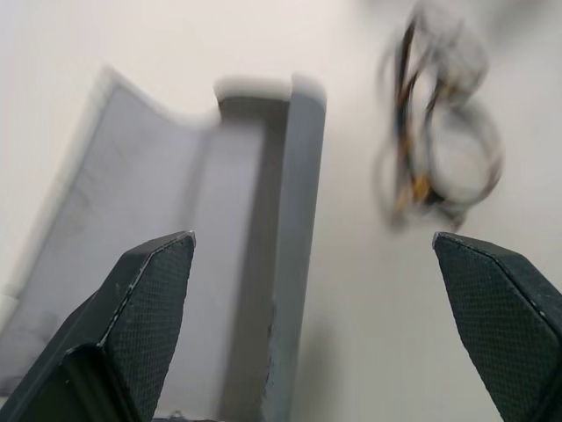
camera to the surface at column 241, row 317 distance pls
Tell me briefly. -> The z-distance from the camera to the surface at column 241, row 317 is 16 centimeters.
camera to the surface at column 312, row 354 distance pls
Tell me briefly. -> The z-distance from the camera to the surface at column 312, row 354 is 14 centimeters.
camera to the surface at column 161, row 225 distance pls
Tell me briefly. -> The z-distance from the camera to the surface at column 161, row 225 is 18 centimeters.
camera to the surface at column 271, row 149 distance pls
Tell me briefly. -> The z-distance from the camera to the surface at column 271, row 149 is 19 centimeters.
camera to the surface at column 441, row 236 distance pls
Tell me briefly. -> The z-distance from the camera to the surface at column 441, row 236 is 10 centimeters.
